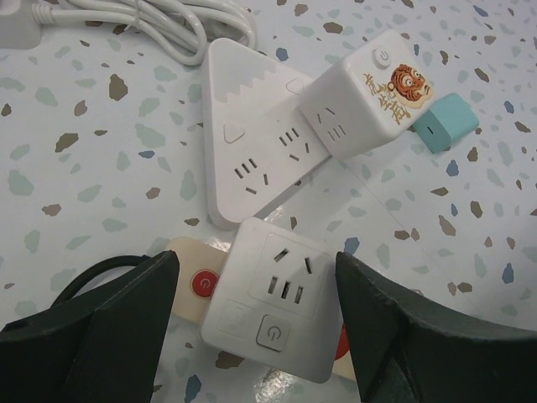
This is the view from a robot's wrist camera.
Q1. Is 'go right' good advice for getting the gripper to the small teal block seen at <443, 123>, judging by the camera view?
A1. yes

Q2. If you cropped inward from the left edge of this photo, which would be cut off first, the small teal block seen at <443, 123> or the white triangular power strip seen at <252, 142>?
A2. the white triangular power strip

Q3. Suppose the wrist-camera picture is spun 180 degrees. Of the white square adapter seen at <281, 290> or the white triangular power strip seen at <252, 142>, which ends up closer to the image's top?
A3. the white square adapter

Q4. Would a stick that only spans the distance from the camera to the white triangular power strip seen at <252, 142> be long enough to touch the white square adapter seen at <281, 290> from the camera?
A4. yes

